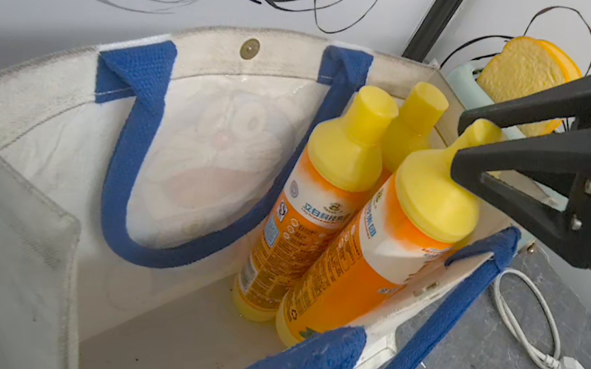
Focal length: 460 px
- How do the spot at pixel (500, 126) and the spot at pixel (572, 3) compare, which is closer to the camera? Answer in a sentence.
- From the camera's viewpoint, the closer of the spot at pixel (500, 126) and the spot at pixel (572, 3) is the spot at pixel (500, 126).
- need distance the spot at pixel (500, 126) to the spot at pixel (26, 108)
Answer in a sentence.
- The spot at pixel (500, 126) and the spot at pixel (26, 108) are 212 mm apart.
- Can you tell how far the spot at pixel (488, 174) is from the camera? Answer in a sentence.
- The spot at pixel (488, 174) is at a depth of 213 mm.
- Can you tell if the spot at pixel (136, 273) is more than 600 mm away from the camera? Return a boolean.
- False
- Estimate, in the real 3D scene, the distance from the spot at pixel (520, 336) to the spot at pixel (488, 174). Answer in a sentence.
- The spot at pixel (520, 336) and the spot at pixel (488, 174) sit about 409 mm from each other.
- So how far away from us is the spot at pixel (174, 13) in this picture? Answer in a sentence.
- The spot at pixel (174, 13) has a depth from the camera of 538 mm.
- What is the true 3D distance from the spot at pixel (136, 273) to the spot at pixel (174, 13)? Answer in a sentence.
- Between the spot at pixel (136, 273) and the spot at pixel (174, 13), the distance is 296 mm.
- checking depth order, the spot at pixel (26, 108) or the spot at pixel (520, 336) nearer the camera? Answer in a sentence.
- For the spot at pixel (26, 108) versus the spot at pixel (520, 336), closer to the camera is the spot at pixel (26, 108).
